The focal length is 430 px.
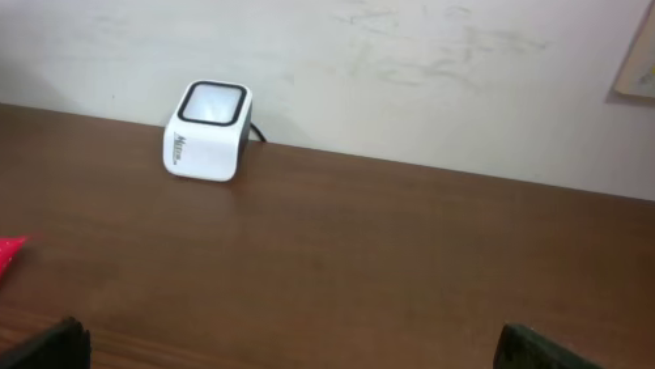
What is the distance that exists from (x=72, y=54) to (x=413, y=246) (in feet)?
1.82

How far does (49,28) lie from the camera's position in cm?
58.0

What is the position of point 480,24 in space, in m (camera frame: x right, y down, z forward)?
(0.188, -0.199, 0.544)

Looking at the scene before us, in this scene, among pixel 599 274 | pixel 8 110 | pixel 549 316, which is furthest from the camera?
pixel 8 110

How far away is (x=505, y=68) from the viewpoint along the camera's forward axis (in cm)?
56.7

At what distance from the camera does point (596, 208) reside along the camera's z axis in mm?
585

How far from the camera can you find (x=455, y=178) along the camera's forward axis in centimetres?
60.8

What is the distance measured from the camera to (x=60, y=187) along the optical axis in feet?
1.46

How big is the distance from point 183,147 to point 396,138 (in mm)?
300

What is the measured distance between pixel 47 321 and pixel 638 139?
706 millimetres

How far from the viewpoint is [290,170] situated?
559mm

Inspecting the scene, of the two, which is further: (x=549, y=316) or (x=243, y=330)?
(x=549, y=316)

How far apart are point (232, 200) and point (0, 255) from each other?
8.86 inches

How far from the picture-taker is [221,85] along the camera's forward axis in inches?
21.63

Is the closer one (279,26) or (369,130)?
(279,26)

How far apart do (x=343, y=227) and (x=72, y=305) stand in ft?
0.86

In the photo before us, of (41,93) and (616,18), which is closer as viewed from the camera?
(616,18)

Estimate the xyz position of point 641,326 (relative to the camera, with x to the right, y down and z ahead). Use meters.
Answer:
(0.270, 0.123, 0.389)

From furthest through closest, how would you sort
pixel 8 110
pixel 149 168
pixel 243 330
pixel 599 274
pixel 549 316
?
pixel 8 110 → pixel 149 168 → pixel 599 274 → pixel 549 316 → pixel 243 330

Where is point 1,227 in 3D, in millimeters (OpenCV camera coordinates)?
(-307, 40, 372)

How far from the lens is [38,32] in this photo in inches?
23.00

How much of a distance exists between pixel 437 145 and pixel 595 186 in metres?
0.23

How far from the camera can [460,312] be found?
1.209 feet
